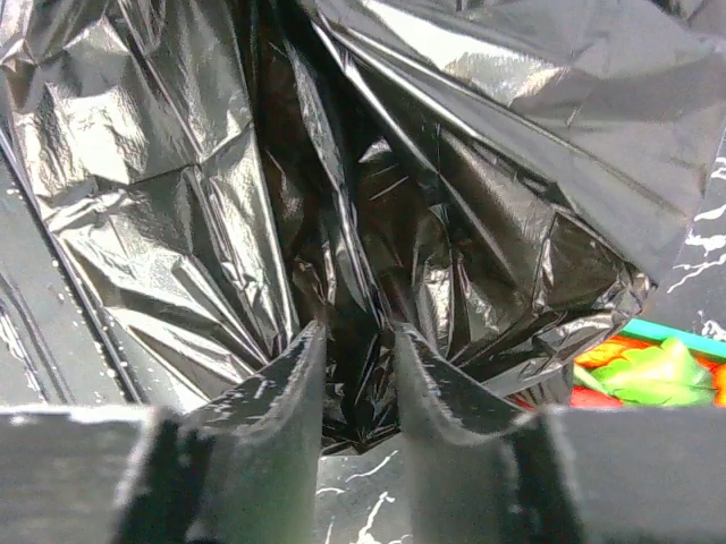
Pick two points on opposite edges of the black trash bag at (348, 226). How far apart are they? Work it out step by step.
Physical size ≈ 21.2 cm
Endpoints: (42, 226), (687, 226)
Size in the image = 687 - 42 = 645 px
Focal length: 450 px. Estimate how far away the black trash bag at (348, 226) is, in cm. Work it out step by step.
Depth = focal length · physical size / size in the image = 450 · 21.2 / 645 = 14.8 cm
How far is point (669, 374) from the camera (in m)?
0.348
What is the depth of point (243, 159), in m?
0.148
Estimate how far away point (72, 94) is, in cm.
14.7
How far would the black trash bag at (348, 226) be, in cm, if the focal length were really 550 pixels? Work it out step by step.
Depth = focal length · physical size / size in the image = 550 · 21.2 / 645 = 18.1 cm
